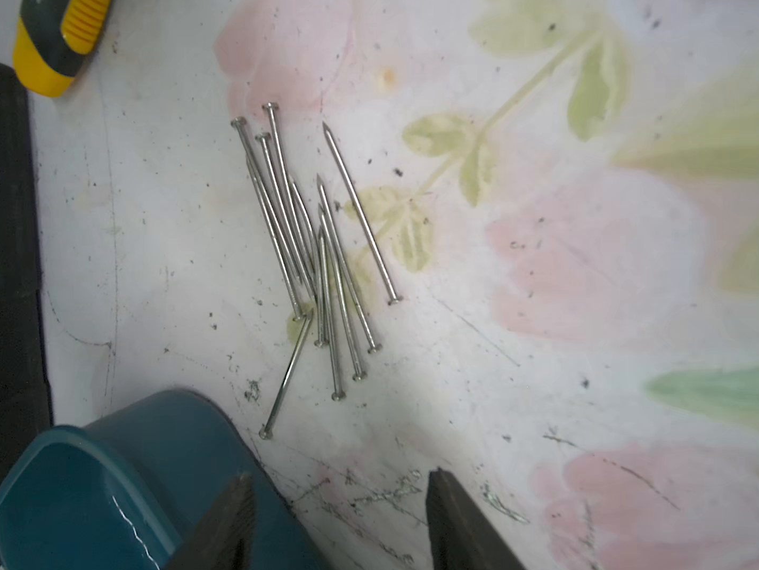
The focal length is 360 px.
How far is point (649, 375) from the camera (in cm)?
12.2
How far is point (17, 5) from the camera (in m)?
0.204
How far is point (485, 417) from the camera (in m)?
0.147
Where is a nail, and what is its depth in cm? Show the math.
Position in the image: (381, 264)
Edges: (324, 133), (396, 302)
Size in pixels = √((396 - 324)² + (302 - 133)²) = 184 px
True size ≈ 7.2 cm
Distance from the camera = focal length × true size / size in pixels = 360 × 7.2 / 184 = 14.1 cm
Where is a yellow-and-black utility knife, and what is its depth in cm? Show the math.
Position in the image: (65, 7)
Edges: (17, 25), (95, 41)
Size in pixels = √((95 - 17)² + (41 - 25)²) = 80 px
True size ≈ 3.7 cm
Distance from the camera = focal length × true size / size in pixels = 360 × 3.7 / 80 = 16.6 cm
